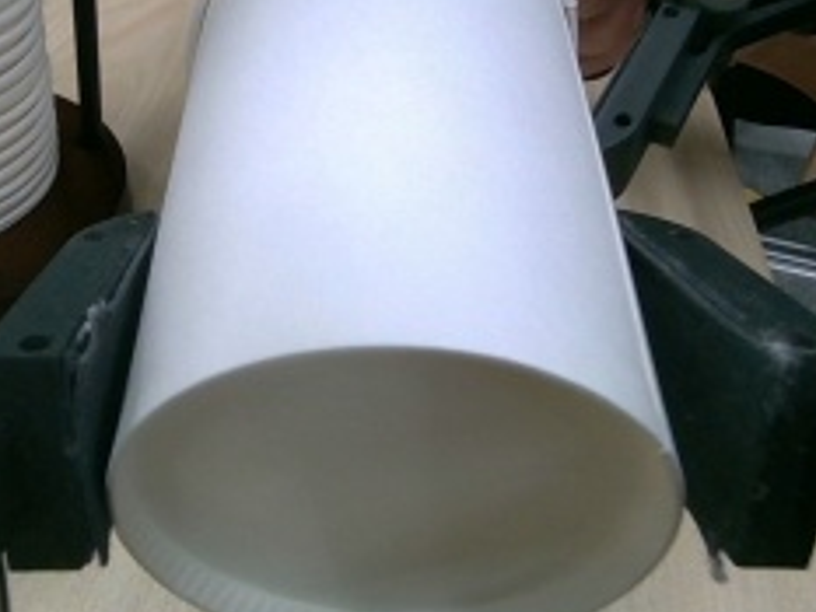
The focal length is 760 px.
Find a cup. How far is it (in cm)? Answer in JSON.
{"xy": [390, 197], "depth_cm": 6.7}
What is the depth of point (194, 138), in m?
0.087
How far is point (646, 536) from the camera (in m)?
0.070
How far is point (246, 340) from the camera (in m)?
0.062
